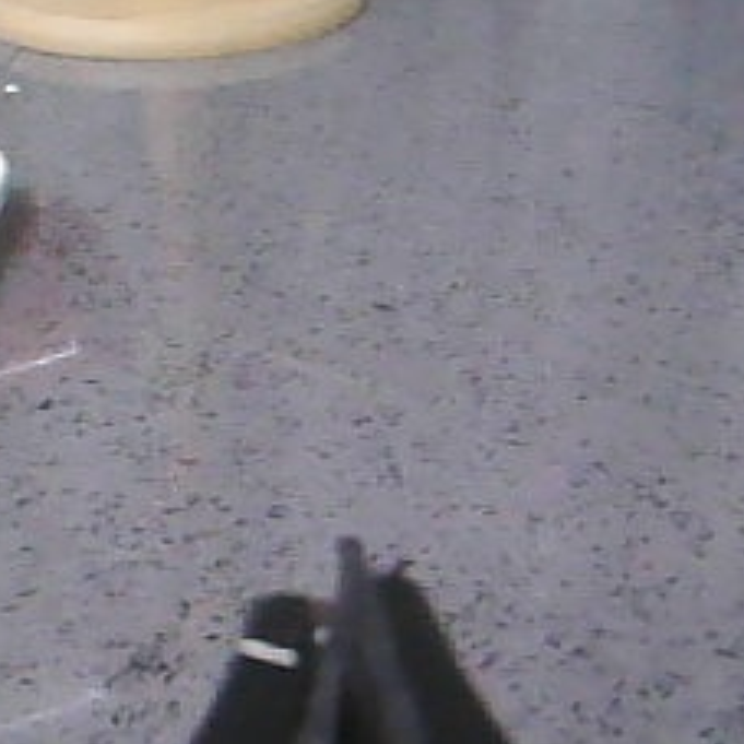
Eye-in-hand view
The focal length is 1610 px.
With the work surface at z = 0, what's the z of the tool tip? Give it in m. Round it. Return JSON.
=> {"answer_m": 0.08}
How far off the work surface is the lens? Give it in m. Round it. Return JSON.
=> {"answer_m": 0.16}
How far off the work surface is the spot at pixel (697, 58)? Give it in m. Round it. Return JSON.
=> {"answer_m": 0.00}
